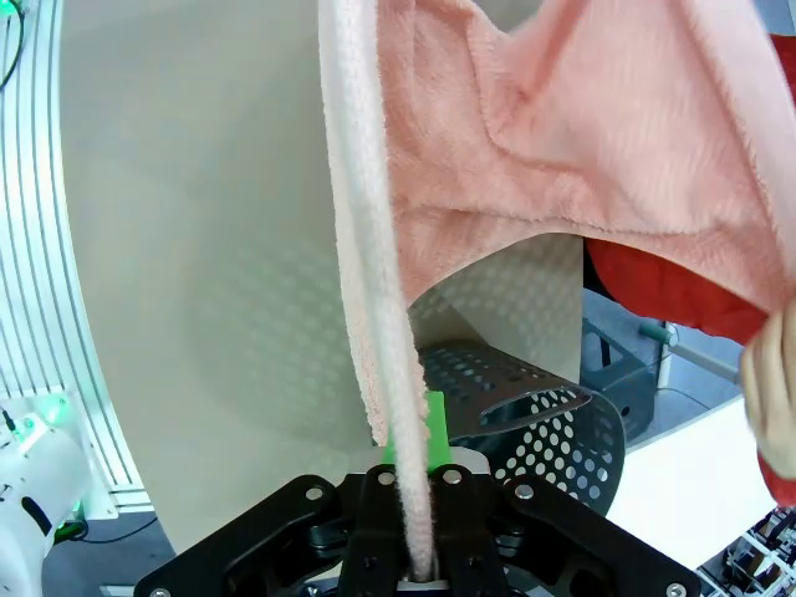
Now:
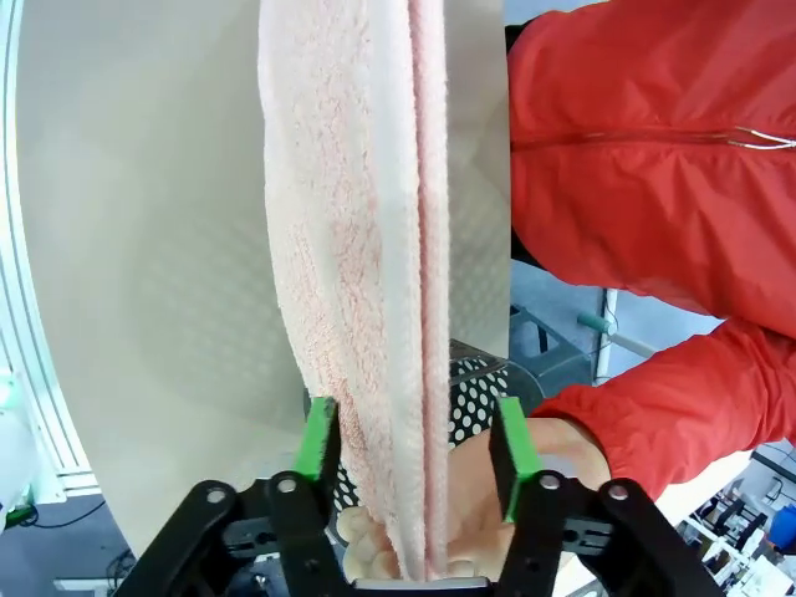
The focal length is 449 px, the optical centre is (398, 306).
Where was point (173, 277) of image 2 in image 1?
[233, 300]
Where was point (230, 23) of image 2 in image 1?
[284, 33]
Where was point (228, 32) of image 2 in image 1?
[282, 43]
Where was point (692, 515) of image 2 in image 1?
[748, 530]
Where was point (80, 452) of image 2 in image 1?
[133, 469]
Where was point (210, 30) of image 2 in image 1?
[263, 41]
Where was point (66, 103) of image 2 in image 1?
[113, 120]
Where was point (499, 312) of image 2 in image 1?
[571, 332]
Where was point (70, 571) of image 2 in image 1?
[117, 579]
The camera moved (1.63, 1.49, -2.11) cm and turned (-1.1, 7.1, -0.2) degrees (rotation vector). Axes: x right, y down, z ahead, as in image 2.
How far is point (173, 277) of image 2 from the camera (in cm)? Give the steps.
In image 1: (233, 300)
Lens distortion: too large to triangulate
Depth ≈ 44.6 cm
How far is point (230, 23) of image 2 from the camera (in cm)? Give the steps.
In image 1: (284, 33)
Lens distortion: too large to triangulate
Depth ≈ 39.2 cm
